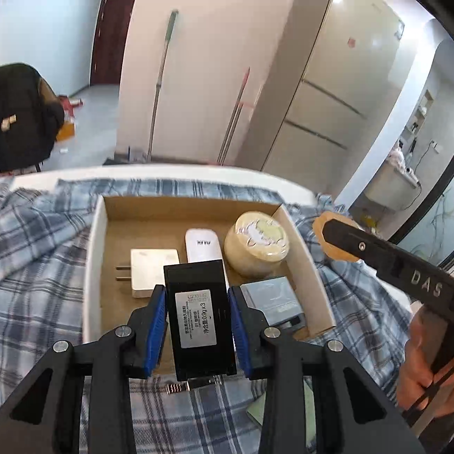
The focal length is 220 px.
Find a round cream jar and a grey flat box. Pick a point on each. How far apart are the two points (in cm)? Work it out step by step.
Round cream jar: pixel (257, 244), depth ≈ 21.9 cm
Grey flat box: pixel (273, 297), depth ≈ 19.6 cm
Offset in the image plane ≈ 5.2 cm
Depth offset = 21.9 - 19.6 = 2.3 cm
Total distance = √(offset in the image plane² + depth offset²) = √(5.2² + 2.3²) = 5.7 cm
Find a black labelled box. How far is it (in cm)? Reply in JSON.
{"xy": [198, 314], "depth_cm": 11.0}
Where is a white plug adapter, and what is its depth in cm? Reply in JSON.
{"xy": [153, 267], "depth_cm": 20.4}
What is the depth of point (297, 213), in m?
0.33
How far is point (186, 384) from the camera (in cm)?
15.8
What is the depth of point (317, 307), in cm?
21.1
